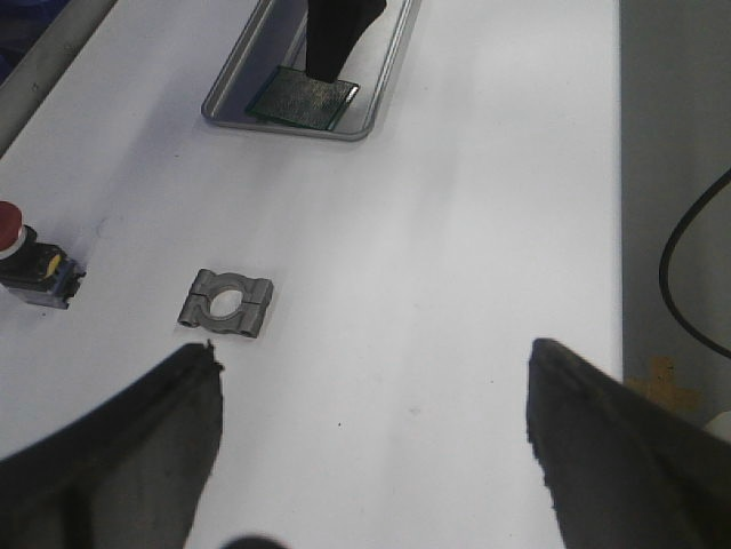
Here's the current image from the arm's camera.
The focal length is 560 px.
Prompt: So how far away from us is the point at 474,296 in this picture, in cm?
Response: 35.5 centimetres

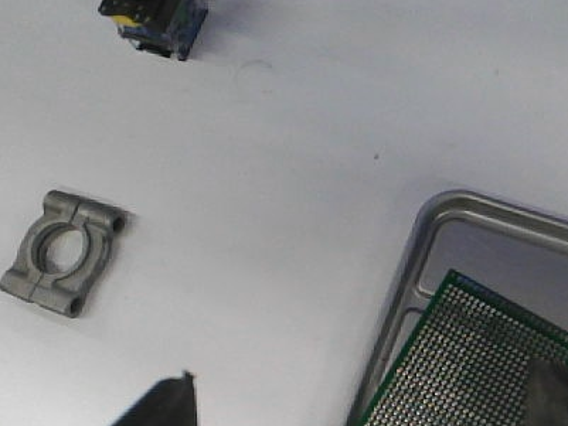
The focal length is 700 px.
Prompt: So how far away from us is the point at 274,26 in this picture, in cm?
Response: 36.0 centimetres

